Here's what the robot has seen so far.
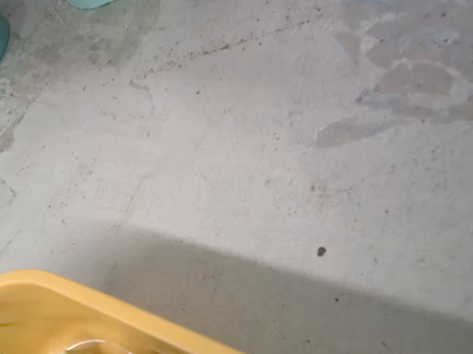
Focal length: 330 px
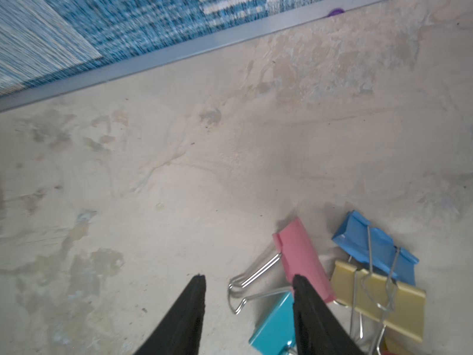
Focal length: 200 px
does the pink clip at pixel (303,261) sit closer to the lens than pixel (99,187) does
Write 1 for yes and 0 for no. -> 1
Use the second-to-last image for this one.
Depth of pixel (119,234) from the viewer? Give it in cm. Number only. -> 19
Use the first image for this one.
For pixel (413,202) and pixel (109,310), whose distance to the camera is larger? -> pixel (413,202)
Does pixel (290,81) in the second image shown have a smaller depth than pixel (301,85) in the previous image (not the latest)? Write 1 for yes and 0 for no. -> 1
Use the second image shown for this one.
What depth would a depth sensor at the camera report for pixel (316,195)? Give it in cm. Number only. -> 16
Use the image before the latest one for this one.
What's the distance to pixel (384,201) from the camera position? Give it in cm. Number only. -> 17
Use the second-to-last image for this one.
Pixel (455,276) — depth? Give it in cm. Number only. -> 16
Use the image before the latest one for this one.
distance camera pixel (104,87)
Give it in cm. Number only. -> 25
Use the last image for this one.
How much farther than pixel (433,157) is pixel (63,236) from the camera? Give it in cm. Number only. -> 7
